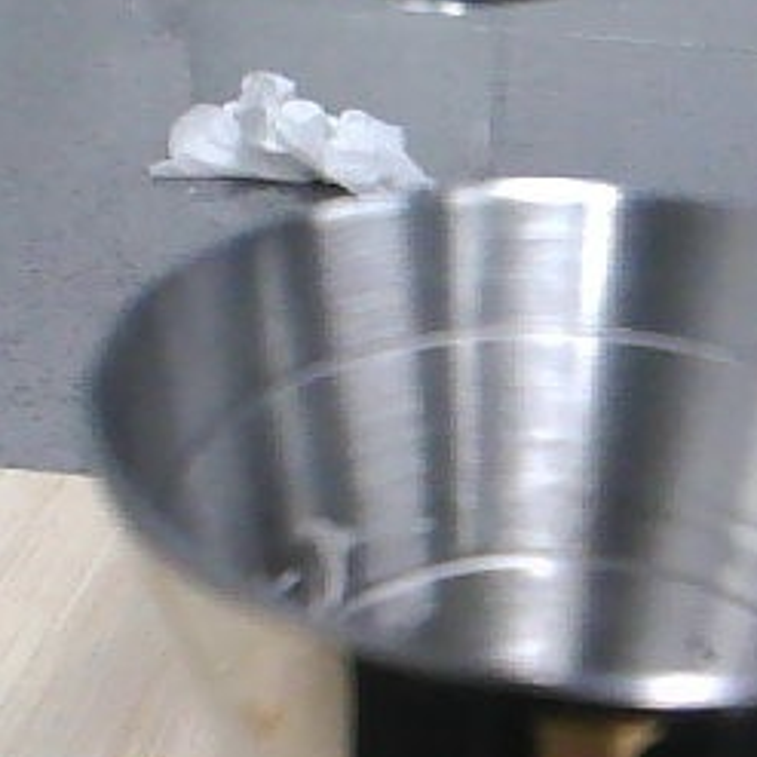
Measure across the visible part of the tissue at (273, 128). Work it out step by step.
Actual size ≈ 7.8 cm
Edge pixels: (177, 120), (403, 141)
Apparent size = sqrt((403 - 177)^2 + (141 - 120)^2) = 227 px
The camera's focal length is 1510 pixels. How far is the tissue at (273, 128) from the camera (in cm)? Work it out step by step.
Distance from the camera = focal length * actual size / apparent size = 1510 * 7.8 / 227 = 51.9 cm
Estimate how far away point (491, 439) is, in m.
0.091
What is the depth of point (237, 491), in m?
0.081
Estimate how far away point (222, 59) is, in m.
0.635
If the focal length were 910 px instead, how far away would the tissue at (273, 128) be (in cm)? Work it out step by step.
Distance from the camera = focal length * actual size / apparent size = 910 * 7.8 / 227 = 31.3 cm
